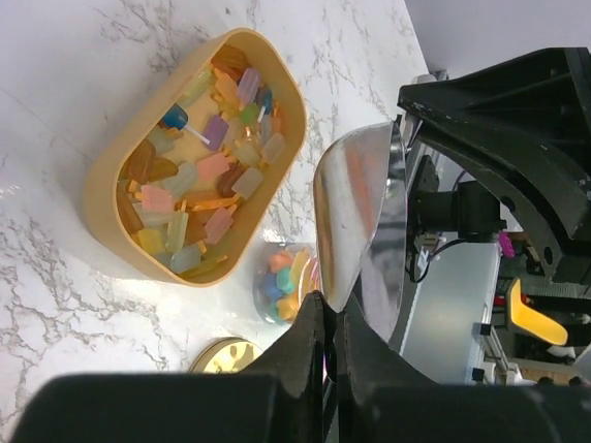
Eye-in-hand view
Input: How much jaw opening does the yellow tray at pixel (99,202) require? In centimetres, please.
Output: 10.6 cm.
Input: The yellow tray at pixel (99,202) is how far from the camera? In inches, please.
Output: 8.5 in.
